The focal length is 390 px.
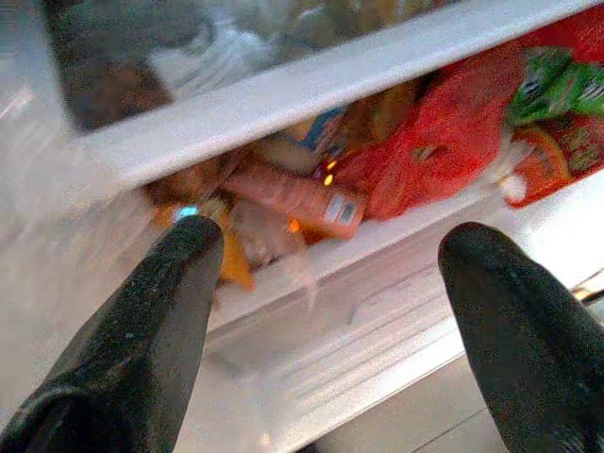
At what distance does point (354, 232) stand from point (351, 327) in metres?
0.270

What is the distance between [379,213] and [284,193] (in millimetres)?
102

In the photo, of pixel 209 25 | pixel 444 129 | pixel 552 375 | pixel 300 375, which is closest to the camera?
pixel 552 375

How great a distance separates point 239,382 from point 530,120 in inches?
18.80

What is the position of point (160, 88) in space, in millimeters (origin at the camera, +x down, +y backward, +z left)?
(-86, -241, 92)

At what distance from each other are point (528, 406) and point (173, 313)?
2.53 inches

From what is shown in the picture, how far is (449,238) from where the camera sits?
0.099 metres

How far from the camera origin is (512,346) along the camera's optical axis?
0.071 m

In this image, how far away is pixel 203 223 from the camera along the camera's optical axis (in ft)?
0.317

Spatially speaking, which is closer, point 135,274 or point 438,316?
point 135,274

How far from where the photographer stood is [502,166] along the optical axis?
372 millimetres

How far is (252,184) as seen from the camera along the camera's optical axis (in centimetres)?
34.1

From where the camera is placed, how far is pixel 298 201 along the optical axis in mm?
350

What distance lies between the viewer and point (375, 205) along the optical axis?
0.379 metres

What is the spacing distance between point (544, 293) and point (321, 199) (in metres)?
0.288

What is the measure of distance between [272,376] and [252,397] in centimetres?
4.2

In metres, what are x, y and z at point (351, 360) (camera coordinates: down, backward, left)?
(0.203, -0.576, -0.068)

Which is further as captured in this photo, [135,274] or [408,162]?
[408,162]

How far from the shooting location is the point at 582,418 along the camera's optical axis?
0.183ft

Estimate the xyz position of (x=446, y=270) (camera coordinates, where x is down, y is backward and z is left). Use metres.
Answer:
(0.012, -0.102, -0.037)

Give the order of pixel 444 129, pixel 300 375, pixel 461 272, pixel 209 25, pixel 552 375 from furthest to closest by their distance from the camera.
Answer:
pixel 300 375 → pixel 444 129 → pixel 209 25 → pixel 461 272 → pixel 552 375

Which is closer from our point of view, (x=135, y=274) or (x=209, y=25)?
(x=135, y=274)

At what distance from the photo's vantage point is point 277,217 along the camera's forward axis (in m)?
0.354
